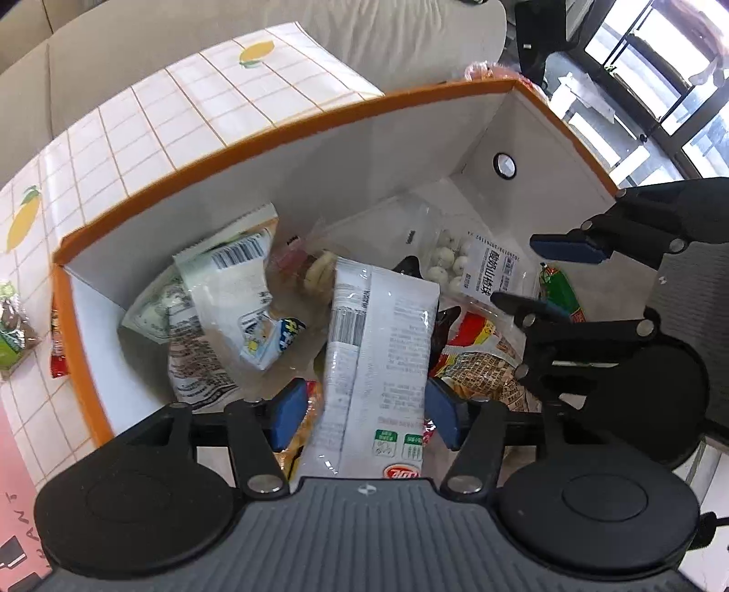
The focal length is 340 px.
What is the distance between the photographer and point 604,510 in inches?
1.67

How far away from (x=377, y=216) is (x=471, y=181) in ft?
0.311

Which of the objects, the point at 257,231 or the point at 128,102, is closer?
the point at 257,231

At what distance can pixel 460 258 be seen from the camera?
0.773ft

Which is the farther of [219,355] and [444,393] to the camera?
[219,355]

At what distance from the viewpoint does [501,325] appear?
23.1cm

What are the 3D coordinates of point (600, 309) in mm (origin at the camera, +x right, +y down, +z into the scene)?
(175, 4, 210)

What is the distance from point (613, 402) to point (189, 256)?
0.630 feet

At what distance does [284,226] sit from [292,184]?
0.125ft

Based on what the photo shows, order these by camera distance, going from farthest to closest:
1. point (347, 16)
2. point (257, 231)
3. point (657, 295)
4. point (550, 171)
1. point (347, 16)
2. point (550, 171)
3. point (257, 231)
4. point (657, 295)

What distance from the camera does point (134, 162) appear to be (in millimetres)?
241

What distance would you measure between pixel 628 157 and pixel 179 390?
195.0 cm

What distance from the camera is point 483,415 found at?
9.0 cm

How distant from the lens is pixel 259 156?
0.448ft

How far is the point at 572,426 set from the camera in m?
0.077

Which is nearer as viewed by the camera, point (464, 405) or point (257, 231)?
point (464, 405)

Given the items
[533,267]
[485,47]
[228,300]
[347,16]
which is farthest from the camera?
[485,47]

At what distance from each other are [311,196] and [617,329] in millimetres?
171

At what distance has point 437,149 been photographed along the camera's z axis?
21.9 centimetres

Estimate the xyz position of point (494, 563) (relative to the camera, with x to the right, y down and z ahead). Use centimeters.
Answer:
(2.0, 4.0, 3.9)

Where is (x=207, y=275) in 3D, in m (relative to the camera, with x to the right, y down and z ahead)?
(-0.073, -0.014, 0.143)

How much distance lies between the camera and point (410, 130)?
0.597ft

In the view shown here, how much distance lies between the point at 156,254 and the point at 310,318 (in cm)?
10.3
